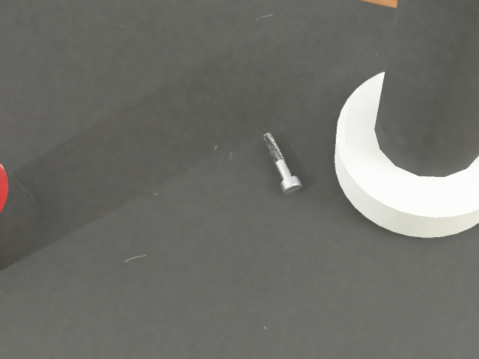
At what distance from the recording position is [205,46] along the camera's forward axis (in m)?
0.380

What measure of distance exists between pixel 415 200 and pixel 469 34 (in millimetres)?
103

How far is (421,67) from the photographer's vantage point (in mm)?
213

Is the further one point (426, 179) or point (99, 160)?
point (99, 160)

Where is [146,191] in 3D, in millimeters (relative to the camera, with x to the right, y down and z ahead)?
(-56, 7, 332)

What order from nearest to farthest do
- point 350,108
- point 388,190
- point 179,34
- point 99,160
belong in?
1. point 388,190
2. point 350,108
3. point 99,160
4. point 179,34

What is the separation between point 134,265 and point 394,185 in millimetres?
149

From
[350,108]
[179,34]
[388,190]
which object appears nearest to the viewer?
[388,190]

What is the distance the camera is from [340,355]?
27.4 centimetres

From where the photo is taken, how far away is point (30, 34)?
1.332 ft

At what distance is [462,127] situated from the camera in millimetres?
235

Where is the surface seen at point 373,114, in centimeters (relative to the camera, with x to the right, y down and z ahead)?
(7.3, -3.6, 29.7)

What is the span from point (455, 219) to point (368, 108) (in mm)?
74

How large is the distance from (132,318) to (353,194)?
0.137m

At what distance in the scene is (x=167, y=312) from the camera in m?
0.295

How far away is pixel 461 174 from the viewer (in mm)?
275

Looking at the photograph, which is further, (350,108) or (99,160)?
(99,160)

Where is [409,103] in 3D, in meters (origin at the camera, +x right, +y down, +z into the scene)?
(0.073, -0.033, 0.236)

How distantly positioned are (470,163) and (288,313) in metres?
0.119

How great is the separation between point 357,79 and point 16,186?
8.56 inches

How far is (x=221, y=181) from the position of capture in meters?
0.329

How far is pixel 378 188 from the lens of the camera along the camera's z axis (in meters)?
0.276
